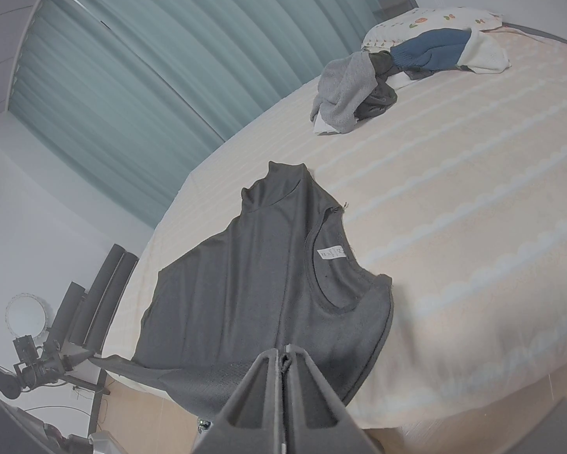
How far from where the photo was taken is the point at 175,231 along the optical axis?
2.589ft

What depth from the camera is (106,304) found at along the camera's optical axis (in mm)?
1479

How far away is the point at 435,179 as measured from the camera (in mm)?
227

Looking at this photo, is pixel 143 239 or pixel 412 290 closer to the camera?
pixel 412 290

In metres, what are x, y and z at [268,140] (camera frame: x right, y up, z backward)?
(-0.056, 0.331, -0.749)

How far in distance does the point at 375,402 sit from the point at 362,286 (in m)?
0.11

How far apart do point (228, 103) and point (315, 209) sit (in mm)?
1577

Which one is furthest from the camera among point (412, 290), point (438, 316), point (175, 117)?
point (175, 117)

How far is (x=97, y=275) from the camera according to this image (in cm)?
154.0

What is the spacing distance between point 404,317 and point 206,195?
80.7 cm

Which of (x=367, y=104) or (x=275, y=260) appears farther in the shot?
(x=367, y=104)

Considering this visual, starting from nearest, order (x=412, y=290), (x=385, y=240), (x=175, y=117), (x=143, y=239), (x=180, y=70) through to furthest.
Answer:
1. (x=412, y=290)
2. (x=385, y=240)
3. (x=180, y=70)
4. (x=175, y=117)
5. (x=143, y=239)

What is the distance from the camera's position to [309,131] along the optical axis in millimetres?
558

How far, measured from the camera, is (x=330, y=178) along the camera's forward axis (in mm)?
360

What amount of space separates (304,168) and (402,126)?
206 millimetres

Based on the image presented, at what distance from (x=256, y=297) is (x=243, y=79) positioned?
1645 mm

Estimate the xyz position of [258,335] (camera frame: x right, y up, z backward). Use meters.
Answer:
(-0.032, -0.141, -0.240)

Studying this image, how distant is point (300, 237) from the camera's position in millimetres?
293

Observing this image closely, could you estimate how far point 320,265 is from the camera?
0.827 feet

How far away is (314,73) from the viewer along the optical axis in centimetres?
131.5

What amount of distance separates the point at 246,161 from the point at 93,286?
2048 millimetres

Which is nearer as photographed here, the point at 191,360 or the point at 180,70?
the point at 191,360

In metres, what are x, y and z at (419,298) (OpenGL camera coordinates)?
(0.129, -0.065, -0.163)
